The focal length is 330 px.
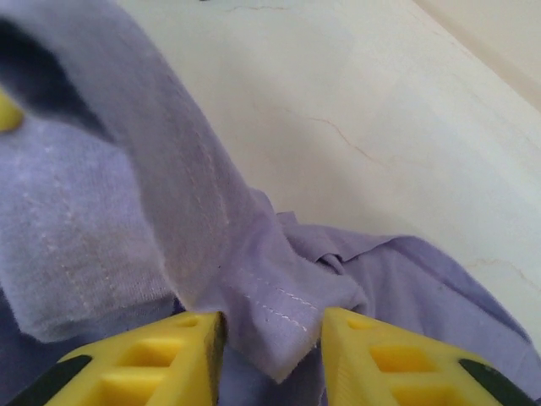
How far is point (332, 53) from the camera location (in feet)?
1.460

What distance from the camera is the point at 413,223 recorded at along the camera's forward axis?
0.343m

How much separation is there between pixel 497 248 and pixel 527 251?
0.035 m

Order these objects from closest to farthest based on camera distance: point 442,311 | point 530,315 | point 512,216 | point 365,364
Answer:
point 365,364 < point 442,311 < point 530,315 < point 512,216

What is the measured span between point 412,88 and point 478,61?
0.471 feet

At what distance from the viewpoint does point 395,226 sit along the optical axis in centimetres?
33.9

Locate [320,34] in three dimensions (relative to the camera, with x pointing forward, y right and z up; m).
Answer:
(0.460, 0.072, 0.235)

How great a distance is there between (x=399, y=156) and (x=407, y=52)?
191 millimetres

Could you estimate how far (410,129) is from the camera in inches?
15.89

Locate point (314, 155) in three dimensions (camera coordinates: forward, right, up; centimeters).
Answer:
(36.3, 5.0, 5.2)

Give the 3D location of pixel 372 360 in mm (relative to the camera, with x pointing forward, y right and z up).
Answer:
(64, 20, -31)

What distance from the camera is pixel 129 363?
0.069 m

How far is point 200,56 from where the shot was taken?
1.327 ft

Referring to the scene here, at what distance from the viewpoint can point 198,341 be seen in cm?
7.1

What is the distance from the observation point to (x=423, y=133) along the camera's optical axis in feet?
1.326

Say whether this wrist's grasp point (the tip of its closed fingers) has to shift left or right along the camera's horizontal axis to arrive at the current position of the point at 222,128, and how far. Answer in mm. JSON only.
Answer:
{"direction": "left", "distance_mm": 51}

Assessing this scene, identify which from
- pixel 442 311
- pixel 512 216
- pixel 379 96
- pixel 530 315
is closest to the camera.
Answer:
pixel 442 311

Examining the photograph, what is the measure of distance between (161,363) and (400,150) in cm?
37.2

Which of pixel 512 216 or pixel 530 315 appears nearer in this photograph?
pixel 530 315

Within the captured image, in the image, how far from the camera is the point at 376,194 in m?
0.353

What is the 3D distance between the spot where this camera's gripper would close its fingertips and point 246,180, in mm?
249

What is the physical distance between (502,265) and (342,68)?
11.62 inches

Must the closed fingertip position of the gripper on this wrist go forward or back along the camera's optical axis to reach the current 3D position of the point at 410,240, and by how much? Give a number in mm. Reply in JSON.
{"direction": "forward", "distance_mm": 189}

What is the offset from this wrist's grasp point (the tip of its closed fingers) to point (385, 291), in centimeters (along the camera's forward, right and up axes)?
(15.5, 8.7, -3.3)

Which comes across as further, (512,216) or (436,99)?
(436,99)

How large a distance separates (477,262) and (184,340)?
1.153 feet

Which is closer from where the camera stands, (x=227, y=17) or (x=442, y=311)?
(x=442, y=311)
